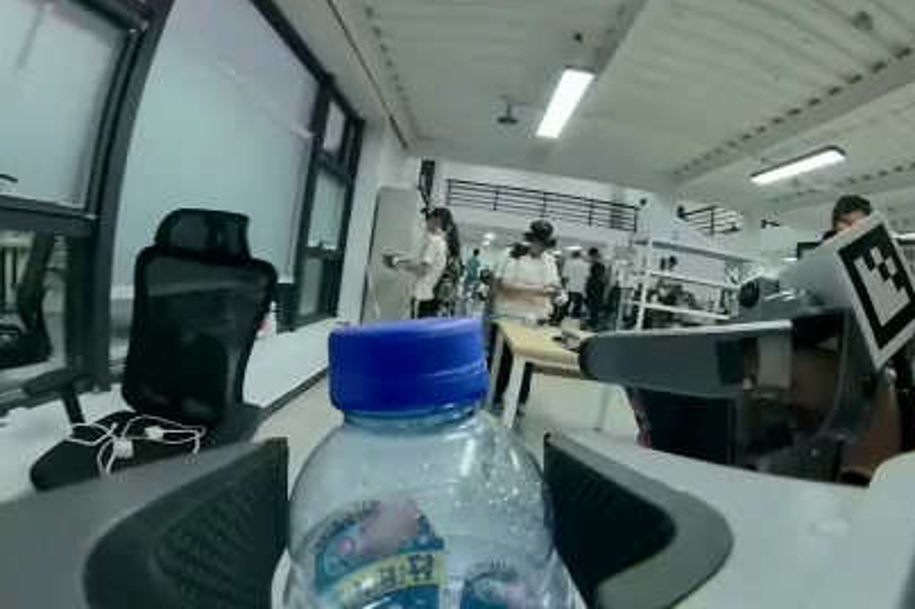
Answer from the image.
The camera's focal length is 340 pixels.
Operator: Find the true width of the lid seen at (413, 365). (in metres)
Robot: About 0.018 metres.
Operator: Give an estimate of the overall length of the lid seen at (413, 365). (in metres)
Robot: About 0.034 metres.
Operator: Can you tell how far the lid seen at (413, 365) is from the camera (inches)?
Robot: About 2.7 inches.
